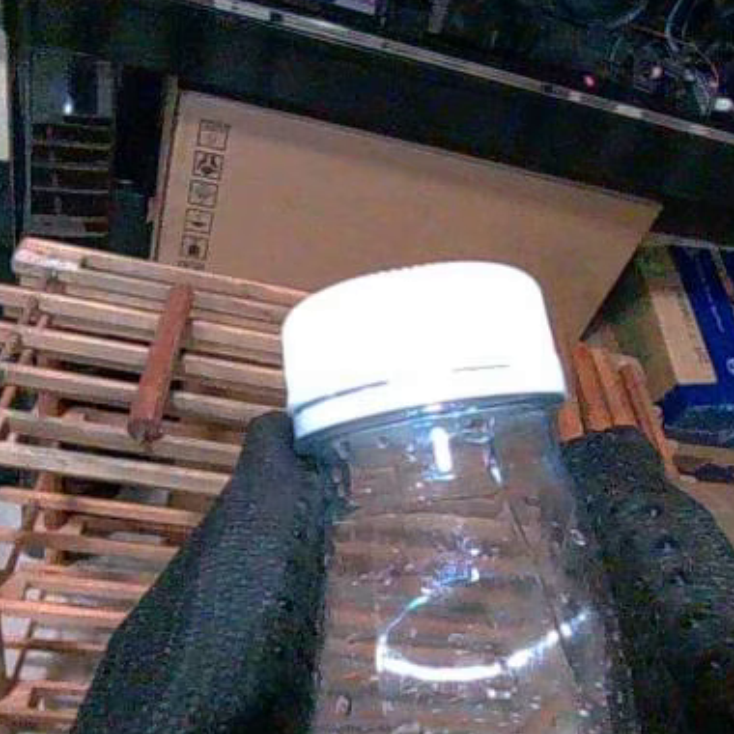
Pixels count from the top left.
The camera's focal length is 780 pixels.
the white cap longest visible dimension: 29 millimeters
